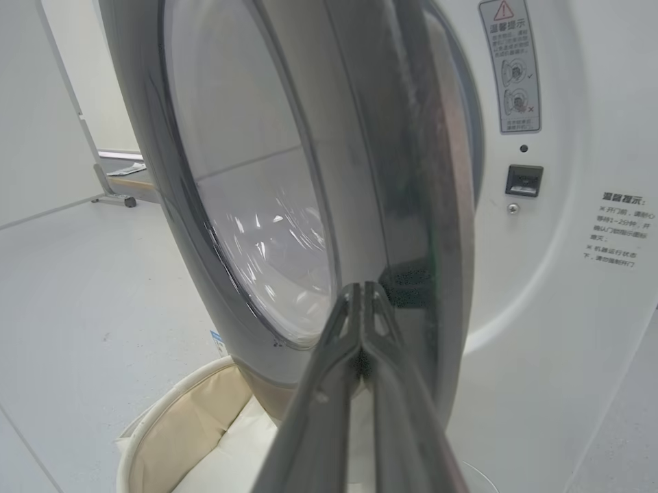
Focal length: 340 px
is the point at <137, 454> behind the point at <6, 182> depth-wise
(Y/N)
N.
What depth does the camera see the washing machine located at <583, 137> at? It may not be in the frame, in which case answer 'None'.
~18.0 cm.
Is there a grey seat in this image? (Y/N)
N.
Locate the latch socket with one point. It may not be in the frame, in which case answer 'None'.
<523, 180>
